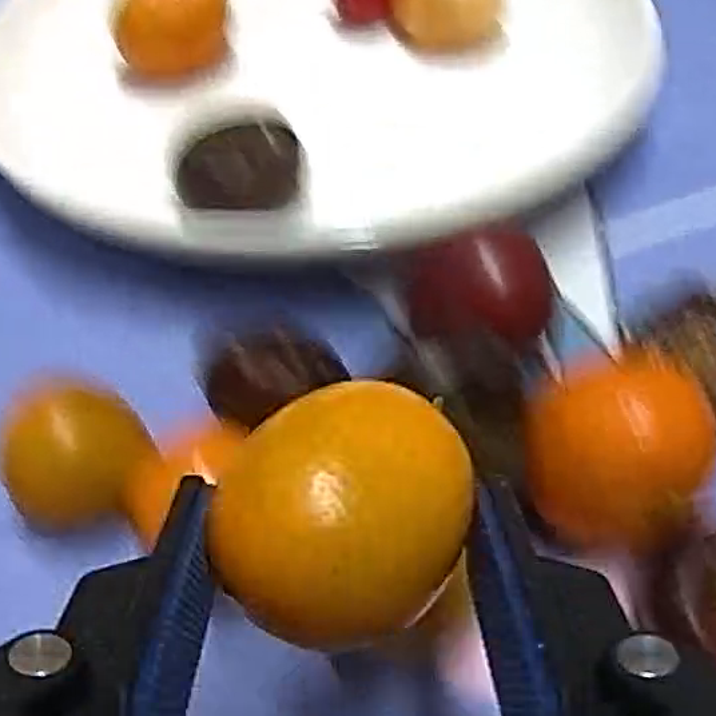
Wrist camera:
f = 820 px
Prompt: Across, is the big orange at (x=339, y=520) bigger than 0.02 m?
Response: yes

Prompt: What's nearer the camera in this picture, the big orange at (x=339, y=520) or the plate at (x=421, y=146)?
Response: big orange

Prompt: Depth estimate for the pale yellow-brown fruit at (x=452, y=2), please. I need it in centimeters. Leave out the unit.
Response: 28

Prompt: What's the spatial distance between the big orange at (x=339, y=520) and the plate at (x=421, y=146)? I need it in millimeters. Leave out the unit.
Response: 189

